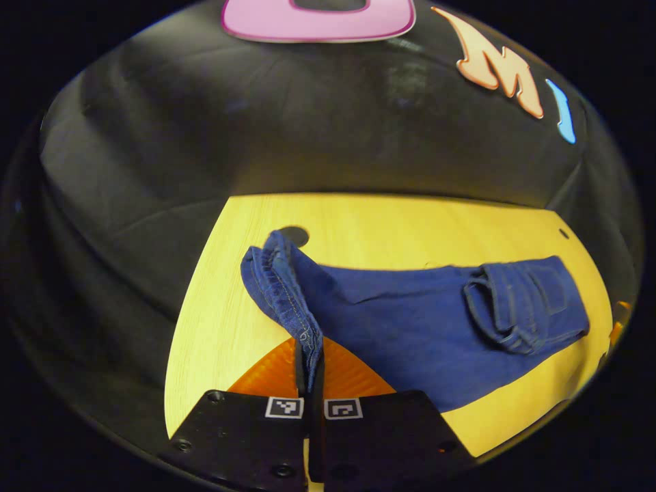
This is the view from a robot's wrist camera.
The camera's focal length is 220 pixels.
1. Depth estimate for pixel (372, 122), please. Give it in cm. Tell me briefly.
The depth of pixel (372, 122) is 29.2 centimetres.
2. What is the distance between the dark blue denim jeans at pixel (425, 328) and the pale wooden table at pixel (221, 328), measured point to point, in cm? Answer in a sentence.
Measured in 3D, the distance from the dark blue denim jeans at pixel (425, 328) to the pale wooden table at pixel (221, 328) is 23.3 centimetres.
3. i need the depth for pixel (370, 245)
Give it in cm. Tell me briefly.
The distance from the camera to pixel (370, 245) is 32.6 centimetres.
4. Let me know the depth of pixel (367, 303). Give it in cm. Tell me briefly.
Along the camera's viewing axis, pixel (367, 303) is 23.7 centimetres out.
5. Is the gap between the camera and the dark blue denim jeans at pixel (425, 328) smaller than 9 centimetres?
No.
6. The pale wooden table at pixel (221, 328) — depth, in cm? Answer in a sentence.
From the lens, the pale wooden table at pixel (221, 328) is about 21.4 centimetres away.
